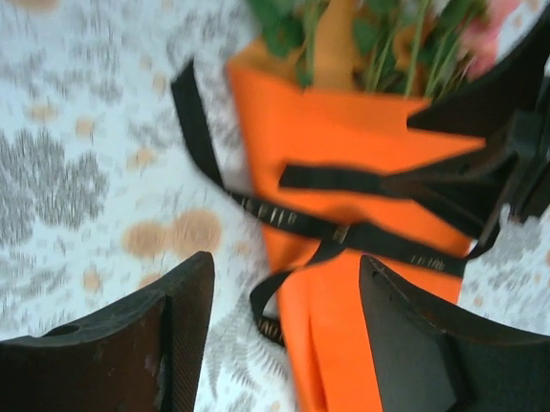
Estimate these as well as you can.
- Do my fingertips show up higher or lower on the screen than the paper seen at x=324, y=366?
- In the frame, the fingertips appear higher than the paper seen at x=324, y=366.
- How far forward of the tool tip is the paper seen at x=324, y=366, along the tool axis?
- 3.0 cm along the approach axis.
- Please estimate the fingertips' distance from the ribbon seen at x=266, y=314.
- It's 21.8 cm.
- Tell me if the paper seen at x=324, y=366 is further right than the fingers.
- yep
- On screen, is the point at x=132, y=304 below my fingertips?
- Yep.
